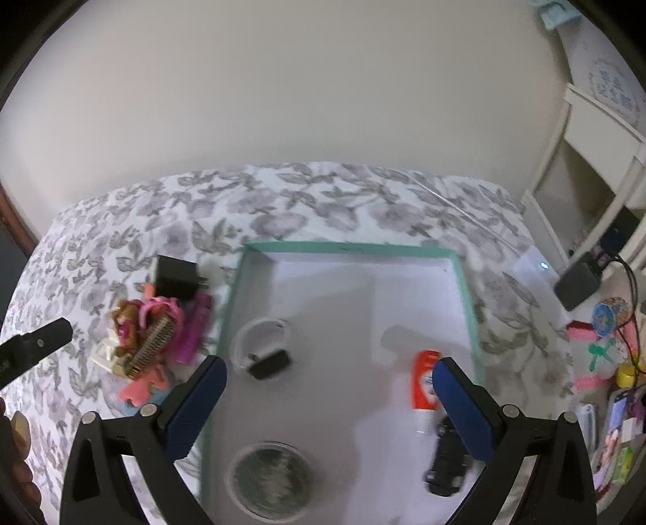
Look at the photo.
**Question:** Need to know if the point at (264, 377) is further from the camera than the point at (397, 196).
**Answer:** no

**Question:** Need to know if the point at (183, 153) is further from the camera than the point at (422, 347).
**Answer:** yes

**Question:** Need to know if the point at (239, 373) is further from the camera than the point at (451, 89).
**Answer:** no

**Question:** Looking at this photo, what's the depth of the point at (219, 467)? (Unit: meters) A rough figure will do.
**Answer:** 0.16

